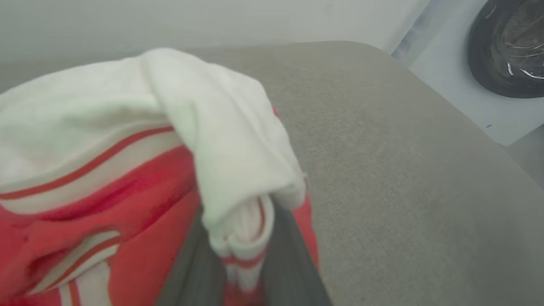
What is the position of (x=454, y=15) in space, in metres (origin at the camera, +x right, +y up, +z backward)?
(0.535, 0.401, -0.773)

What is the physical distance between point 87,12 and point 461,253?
2.020ft

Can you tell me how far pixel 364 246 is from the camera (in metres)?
0.24

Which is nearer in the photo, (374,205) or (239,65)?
(374,205)

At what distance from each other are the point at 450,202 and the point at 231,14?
50.7cm

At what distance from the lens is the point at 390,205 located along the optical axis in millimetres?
285

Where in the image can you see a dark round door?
(529, 31)

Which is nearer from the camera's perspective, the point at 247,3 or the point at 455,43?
the point at 247,3

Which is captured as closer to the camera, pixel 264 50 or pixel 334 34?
pixel 264 50

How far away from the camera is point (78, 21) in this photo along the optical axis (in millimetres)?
398

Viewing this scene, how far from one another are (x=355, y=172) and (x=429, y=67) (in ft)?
2.79

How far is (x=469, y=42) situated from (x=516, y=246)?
29.72 inches

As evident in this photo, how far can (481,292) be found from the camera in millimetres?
272

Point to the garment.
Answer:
(125,171)

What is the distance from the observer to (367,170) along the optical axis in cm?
30.5

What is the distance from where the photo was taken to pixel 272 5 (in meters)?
0.57

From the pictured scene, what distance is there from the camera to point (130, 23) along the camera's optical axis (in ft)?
1.46

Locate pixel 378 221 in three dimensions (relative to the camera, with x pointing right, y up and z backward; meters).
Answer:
(0.103, -0.067, -0.267)

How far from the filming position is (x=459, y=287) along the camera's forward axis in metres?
0.26
